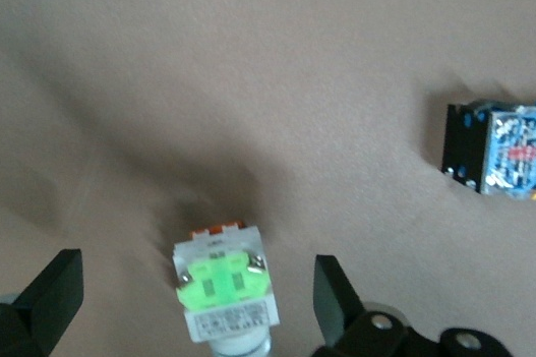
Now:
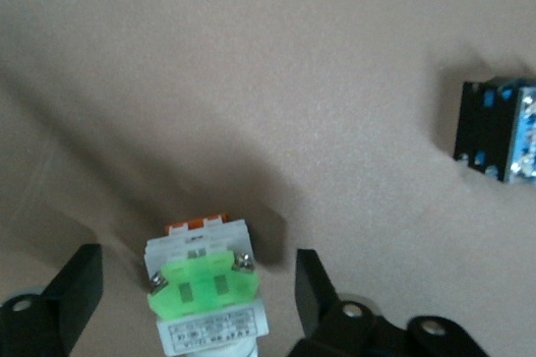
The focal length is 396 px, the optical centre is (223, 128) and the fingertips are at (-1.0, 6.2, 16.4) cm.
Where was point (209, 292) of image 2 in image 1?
[228, 288]
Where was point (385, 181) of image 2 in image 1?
[381, 191]
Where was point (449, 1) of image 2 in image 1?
[432, 34]
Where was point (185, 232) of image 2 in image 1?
[207, 237]
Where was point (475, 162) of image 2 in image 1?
[458, 175]
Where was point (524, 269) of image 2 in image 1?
[511, 269]
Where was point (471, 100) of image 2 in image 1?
[454, 120]
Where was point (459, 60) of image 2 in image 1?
[443, 85]
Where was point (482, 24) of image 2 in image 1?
[463, 54]
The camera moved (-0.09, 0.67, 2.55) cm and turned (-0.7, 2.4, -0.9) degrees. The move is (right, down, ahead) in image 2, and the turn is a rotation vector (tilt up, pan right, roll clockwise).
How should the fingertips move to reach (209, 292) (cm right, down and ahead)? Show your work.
Same point in image 1: (228, 288)
Lens distortion: small
Without the rotation = (228, 288) rotated by (0.7, -2.4, 0.9) degrees = (209, 282)
Shift in y = 282 - 292 = -10 px
Pixels from centre = 282 - 128 = 154 px
Depth = (focal length * move down - pixels from centre * move ahead) / shift = (396 * 0.67 - 154 * 2.55) / (-10) = (265.32 - 392.7) / (-10) = -127.38 / (-10) = 12.7 cm
Right of the camera = (x - centre x) * depth / focal length = (209 - 223) * 12.7 / 396 = -0.4 cm
Down from the camera = (y - centre y) * depth / focal length = (292 - 128) * 12.7 / 396 = 5.3 cm
Offset = (right, down, depth) - fingertips = (-0.4, 5.3, 12.7) - (-1.0, 6.2, 16.4) = (0.6, -0.9, -3.7) cm
Would the fingertips close on that exact spot? maybe
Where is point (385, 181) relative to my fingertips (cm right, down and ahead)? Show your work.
Same point in image 1: (381, 191)
Lens distortion: small
Without the rotation = (381, 191) rotated by (0.7, -2.4, 0.9) degrees = (361, 187)
Shift in x = 361 - 385 = -24 px
Pixels from centre = 361 - 223 = 138 px
Depth = (focal length * move right - pixels from centre * move ahead) / shift = (396 * (-0.09) - 138 * 2.55) / (-24) = (-35.64 - 351.9) / (-24) = -387.54 / (-24) = 16.1 cm
Right of the camera = (x - centre x) * depth / focal length = (385 - 223) * 16.1 / 396 = 6.6 cm
Down from the camera = (y - centre y) * depth / focal length = (181 - 128) * 16.1 / 396 = 2.2 cm
Offset = (right, down, depth) - fingertips = (6.6, 2.2, 16.1) - (-1.0, 6.2, 16.4) = (7.6, -4.0, -0.3) cm
Would the fingertips close on that exact spot? no
